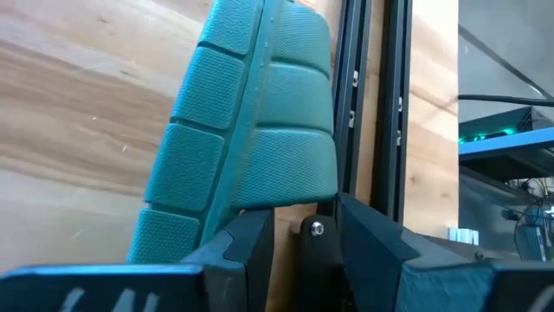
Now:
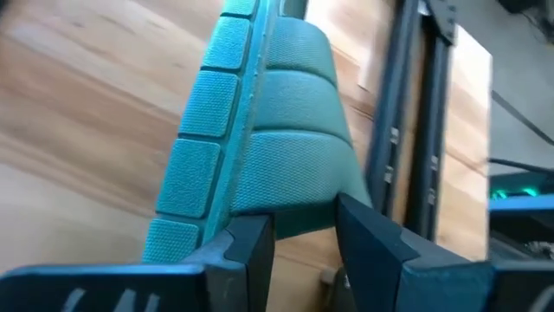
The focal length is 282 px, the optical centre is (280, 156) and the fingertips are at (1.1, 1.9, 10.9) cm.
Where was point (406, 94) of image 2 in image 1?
[366, 36]
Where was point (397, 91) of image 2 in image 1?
[357, 33]
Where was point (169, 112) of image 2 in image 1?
[103, 74]
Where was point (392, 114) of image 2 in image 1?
[353, 58]
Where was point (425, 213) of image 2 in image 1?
[393, 156]
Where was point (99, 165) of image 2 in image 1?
[27, 139]
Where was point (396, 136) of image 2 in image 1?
[357, 79]
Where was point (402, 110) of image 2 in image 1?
[363, 52]
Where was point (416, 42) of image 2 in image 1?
out of view
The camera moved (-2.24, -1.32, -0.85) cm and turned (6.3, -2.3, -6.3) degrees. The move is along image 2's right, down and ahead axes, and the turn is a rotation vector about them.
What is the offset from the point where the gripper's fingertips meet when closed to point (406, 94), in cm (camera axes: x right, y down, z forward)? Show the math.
Same point in image 1: (366, 36)
Lens distortion: small
With the camera's turn undone = (366, 36) rotated by (-6.3, 2.3, 6.3) degrees = (386, 80)
Parallax in x = 386 - 406 = -20 px
Pixels from centre = 386 - 280 = 106 px
Depth = (focal length · move right - pixels from centre · move ahead) / parallax = (282 · (-2.24) - 106 · (-0.85)) / (-20) = (-631.68 - (-90.1)) / (-20) = -541.58 / (-20) = 27.1 cm
Right of the camera = (x - centre x) · depth / focal length = (406 - 280) · 27.1 / 282 = 12.1 cm
Down from the camera = (y - centre y) · depth / focal length = (94 - 156) · 27.1 / 282 = -6.0 cm
From the fingertips = (right, down, depth) - fingertips = (12.1, -6.0, 27.1) - (1.1, 1.9, 10.9) = (11.0, -7.9, 16.2) cm
If I closed now, would that point be between the fingertips? no
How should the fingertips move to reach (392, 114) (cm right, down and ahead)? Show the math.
Same point in image 1: (353, 58)
Lens distortion: small
With the camera's turn undone = (353, 58) rotated by (-6.3, 2.3, 6.3) degrees = (371, 100)
Parallax in x = 371 - 392 = -21 px
Pixels from centre = 371 - 280 = 91 px
Depth = (focal length · move right - pixels from centre · move ahead) / parallax = (282 · (-2.24) - 91 · (-0.85)) / (-21) = (-631.68 - (-77.35)) / (-21) = -554.33 / (-21) = 26.4 cm
Right of the camera = (x - centre x) · depth / focal length = (392 - 280) · 26.4 / 282 = 10.5 cm
Down from the camera = (y - centre y) · depth / focal length = (114 - 156) · 26.4 / 282 = -3.9 cm
From the fingertips = (right, down, depth) - fingertips = (10.5, -3.9, 26.4) - (1.1, 1.9, 10.9) = (9.4, -5.8, 15.5) cm
If I closed now, would that point be between the fingertips? no
